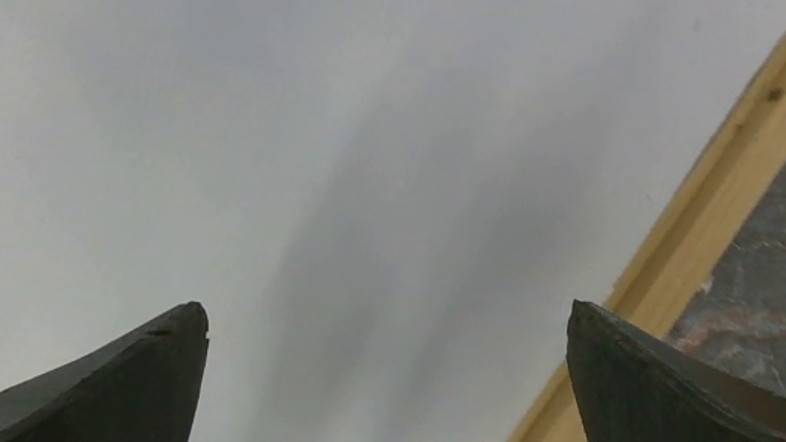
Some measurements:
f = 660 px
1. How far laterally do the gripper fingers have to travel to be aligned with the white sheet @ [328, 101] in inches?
left by 0.7
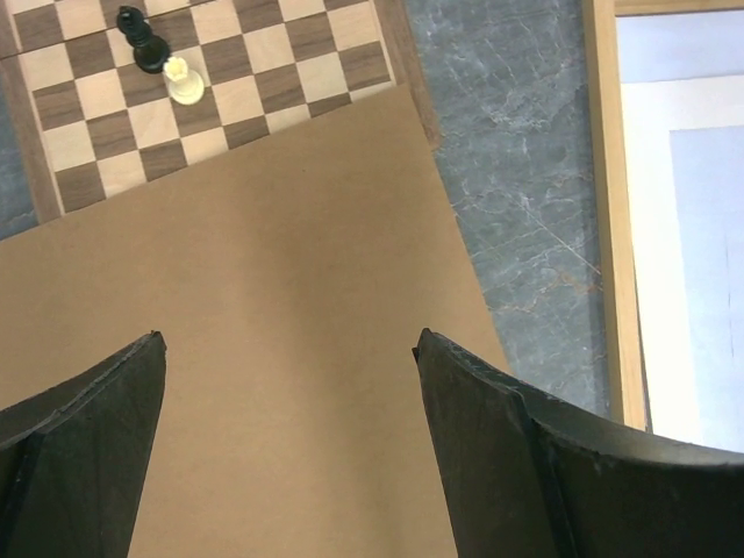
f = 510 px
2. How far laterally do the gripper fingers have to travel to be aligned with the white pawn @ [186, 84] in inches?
left by 2.8
